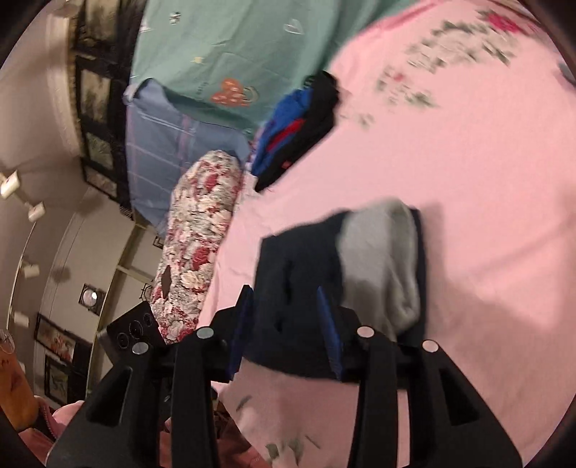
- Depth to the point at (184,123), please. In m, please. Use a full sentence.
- The point at (184,123) lies at roughly 0.750m from the camera.
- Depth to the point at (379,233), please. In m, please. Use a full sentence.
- The point at (379,233) lies at roughly 0.149m from the camera.
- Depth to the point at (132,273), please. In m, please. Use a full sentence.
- The point at (132,273) lies at roughly 2.054m from the camera.
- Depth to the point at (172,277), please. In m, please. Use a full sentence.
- The point at (172,277) lies at roughly 0.709m from the camera.
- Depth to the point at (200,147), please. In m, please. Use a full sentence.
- The point at (200,147) lies at roughly 0.873m from the camera.
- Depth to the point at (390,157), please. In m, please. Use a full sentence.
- The point at (390,157) lies at roughly 0.242m from the camera.
